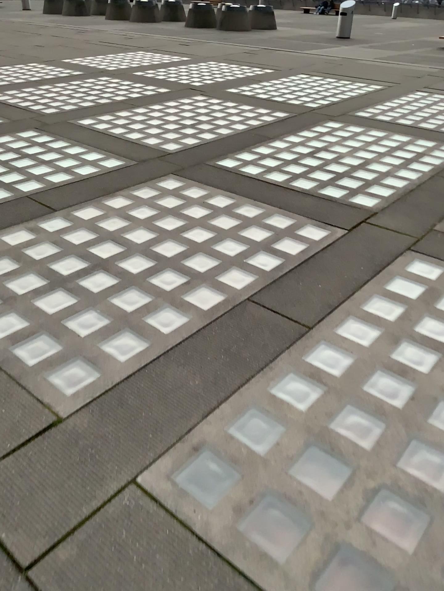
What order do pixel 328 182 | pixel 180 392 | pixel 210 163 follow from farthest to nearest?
pixel 210 163 → pixel 328 182 → pixel 180 392

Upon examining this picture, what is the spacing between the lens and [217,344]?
225 centimetres

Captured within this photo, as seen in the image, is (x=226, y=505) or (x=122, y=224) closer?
(x=226, y=505)

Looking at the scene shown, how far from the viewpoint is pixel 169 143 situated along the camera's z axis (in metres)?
4.98

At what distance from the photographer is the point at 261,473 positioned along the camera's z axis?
1657 mm

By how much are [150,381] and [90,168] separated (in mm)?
2846

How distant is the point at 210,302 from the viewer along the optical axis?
8.34ft

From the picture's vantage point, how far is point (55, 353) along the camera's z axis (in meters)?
2.17

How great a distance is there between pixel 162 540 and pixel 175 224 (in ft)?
7.47

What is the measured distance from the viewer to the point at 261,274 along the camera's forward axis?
9.13ft

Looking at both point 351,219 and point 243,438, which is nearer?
point 243,438

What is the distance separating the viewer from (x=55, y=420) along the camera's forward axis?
183cm

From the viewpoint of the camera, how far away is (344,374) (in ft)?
6.91

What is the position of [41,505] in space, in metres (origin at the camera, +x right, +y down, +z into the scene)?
(-0.56, 0.67, 1.52)

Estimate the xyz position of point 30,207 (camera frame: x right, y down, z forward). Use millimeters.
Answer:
(-1391, -593, 3568)

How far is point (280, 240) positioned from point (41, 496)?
2.13m

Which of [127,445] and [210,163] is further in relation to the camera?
[210,163]

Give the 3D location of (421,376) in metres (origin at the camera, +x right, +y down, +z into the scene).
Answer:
(0.84, 0.37, 2.07)

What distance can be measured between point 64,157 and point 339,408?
3.67 meters

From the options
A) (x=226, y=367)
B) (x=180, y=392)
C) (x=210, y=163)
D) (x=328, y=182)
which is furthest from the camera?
(x=210, y=163)

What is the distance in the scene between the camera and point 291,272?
2.82m

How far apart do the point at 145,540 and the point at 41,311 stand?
4.46ft

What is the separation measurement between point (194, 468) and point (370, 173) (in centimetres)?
344
